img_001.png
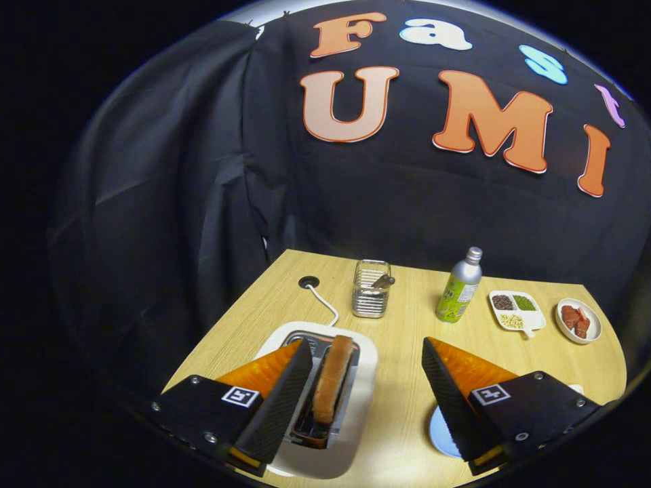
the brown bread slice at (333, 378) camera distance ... 125mm
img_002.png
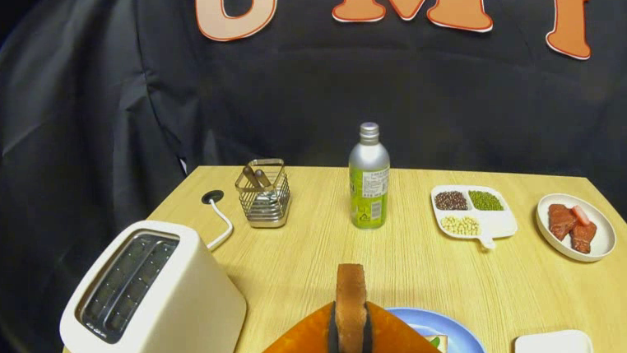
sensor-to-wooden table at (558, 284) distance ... 255mm
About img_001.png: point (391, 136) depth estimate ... 552mm
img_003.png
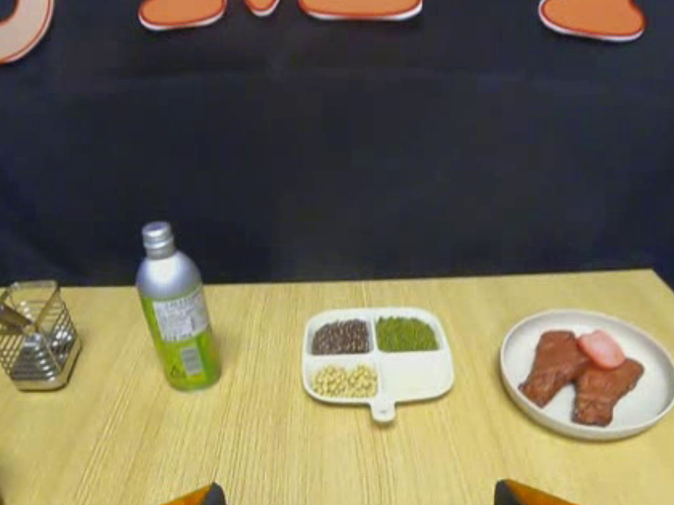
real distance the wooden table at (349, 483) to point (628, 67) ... 683mm
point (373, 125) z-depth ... 686mm
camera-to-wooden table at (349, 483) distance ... 409mm
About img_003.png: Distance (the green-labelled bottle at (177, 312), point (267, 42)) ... 411mm
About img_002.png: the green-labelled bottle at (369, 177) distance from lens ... 390mm
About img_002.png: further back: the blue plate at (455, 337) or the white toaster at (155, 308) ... the blue plate
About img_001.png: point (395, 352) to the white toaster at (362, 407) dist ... 242mm
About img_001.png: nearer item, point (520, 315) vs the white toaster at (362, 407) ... the white toaster at (362, 407)
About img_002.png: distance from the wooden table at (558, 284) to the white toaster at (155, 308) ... 522mm
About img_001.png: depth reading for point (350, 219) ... 758mm
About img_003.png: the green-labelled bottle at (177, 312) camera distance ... 470mm
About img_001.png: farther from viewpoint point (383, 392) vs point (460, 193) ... point (460, 193)
